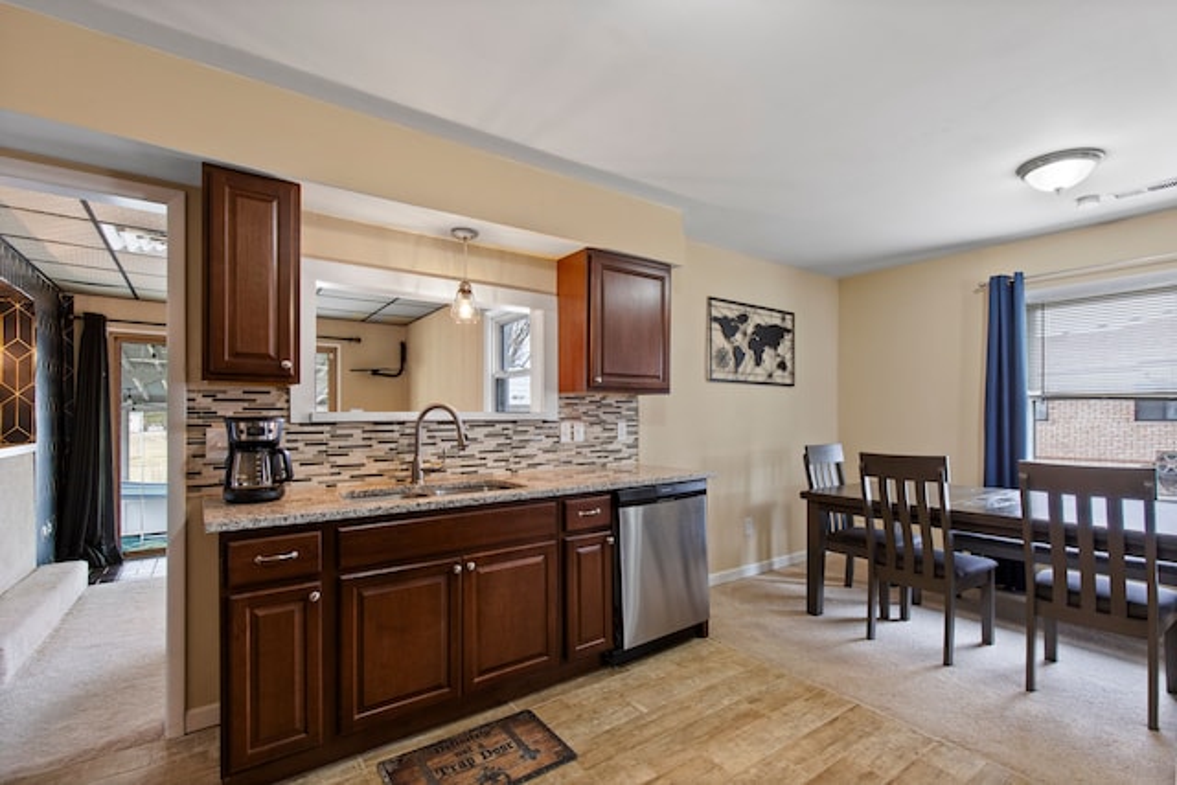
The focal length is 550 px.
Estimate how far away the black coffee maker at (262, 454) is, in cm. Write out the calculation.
Endpoints: (258, 416), (258, 502)
True size ≈ 32.8 cm
Apparent size = 502 − 416 = 86 px
Depth = focal length × true size ÷ apparent size = 550 × 32.8 ÷ 86 = 209.8 cm
